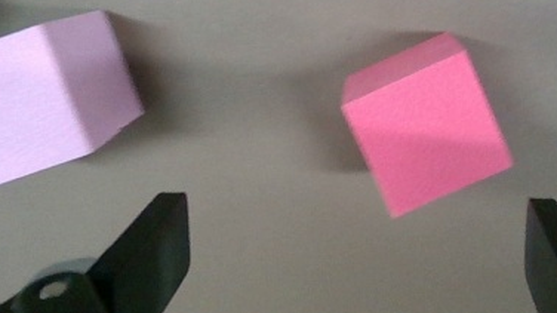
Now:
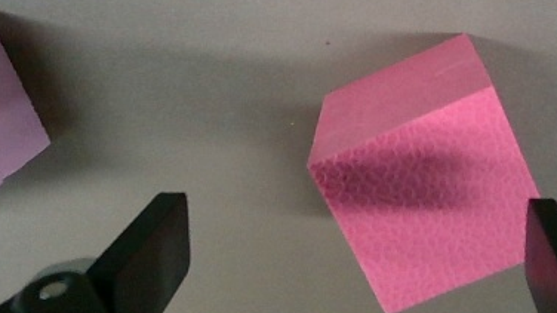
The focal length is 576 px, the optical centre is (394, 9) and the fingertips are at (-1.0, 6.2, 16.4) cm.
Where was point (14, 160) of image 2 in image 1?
[123, 119]
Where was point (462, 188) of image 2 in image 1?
[448, 126]
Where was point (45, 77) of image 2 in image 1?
[144, 62]
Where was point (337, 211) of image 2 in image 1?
[359, 140]
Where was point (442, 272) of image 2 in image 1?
[434, 183]
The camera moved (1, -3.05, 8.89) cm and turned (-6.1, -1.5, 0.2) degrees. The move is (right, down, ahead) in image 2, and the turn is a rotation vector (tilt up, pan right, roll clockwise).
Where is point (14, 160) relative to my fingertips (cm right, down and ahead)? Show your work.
Match in image 1: (123, 119)
Lens distortion: small
With the camera's turn undone = (123, 119) rotated by (6.1, 1.5, -0.2) degrees = (145, 56)
Shift in x = 145 − 14 = 131 px
Pixels from centre = 145 − 394 = -249 px
Depth = (focal length × move right − pixels from centre × move ahead) ÷ shift = (576 × 1 − (-249) × 8.89) ÷ 131 = (576 − (-2213.61)) ÷ 131 = 2789.61 ÷ 131 = 21.3 cm
Right of the camera ≈ -14.2 cm
Down from the camera ≈ 5.7 cm
From the fingertips = (right, down, depth) − fingertips = (-14.2, 5.7, 21.3) − (-1.0, 6.2, 16.4) = (-13.2, -0.5, 4.9) cm
Between the fingers? no
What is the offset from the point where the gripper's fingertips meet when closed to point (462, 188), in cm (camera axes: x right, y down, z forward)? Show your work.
Match in image 1: (448, 126)
Lens distortion: small
With the camera's turn undone = (448, 126) rotated by (6.1, 1.5, -0.2) degrees = (463, 63)
Shift in y = 63 − 188 = -125 px
Pixels from centre = 63 − 9 = 54 px
Depth = (focal length × move down − pixels from centre × move ahead) ÷ shift = (576 × (-3.05) − 54 × 8.89) ÷ (-125) = (-1756.8 − 480.06) ÷ (-125) = -2236.86 ÷ (-125) = 17.9 cm
Right of the camera = (x − centre x) × depth ÷ focal length = (462 − 394) × 17.9 ÷ 576 = 2.1 cm
Down from the camera = (y − centre y) × depth ÷ focal length = (188 − 9) × 17.9 ÷ 576 = 5.6 cm
From the fingertips = (right, down, depth) − fingertips = (2.1, 5.6, 17.9) − (-1.0, 6.2, 16.4) = (3.1, -0.6, 1.5) cm
Between the fingers? no
